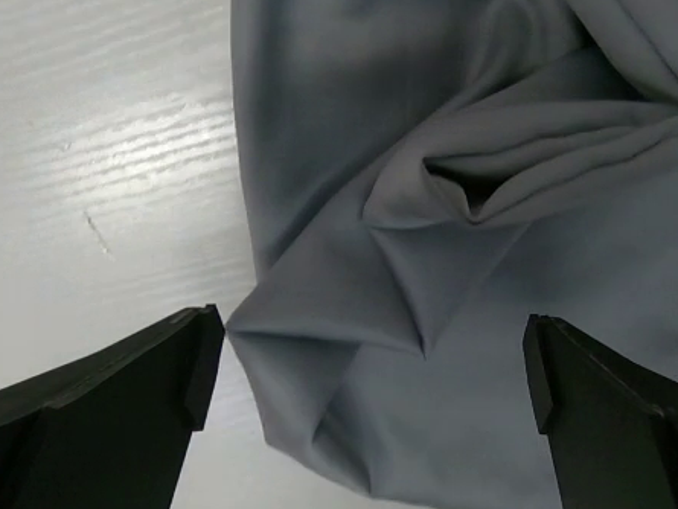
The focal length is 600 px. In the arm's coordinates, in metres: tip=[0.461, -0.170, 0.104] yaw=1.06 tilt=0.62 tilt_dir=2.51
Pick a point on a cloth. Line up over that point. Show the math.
Cloth: at (520, 102)
Spot straight below the gripper: (361, 251)
Gap right in the image ≈ 0.055 m
Gap up in the image ≈ 0.053 m
Image right, in the arm's axes = (cos(yaw), sin(yaw)) = (cos(1.06), sin(1.06)) = (0.489, 0.872)
Image up, in the arm's axes = (-sin(yaw), cos(yaw)) = (-0.872, 0.489)
Move = gap right * image right + gap up * image up = 0.055 * (0.489, 0.872) + 0.053 * (-0.872, 0.489) = (-0.019, 0.074) m
Goal = tip + move = (0.461, -0.170) + (-0.019, 0.074) = (0.442, -0.096) m
Length of the move = sqrt((-0.019)^2 + 0.074^2) = 0.076 m
Already lined up (within 0.02 m)? 0.076 >= 0.02, so no
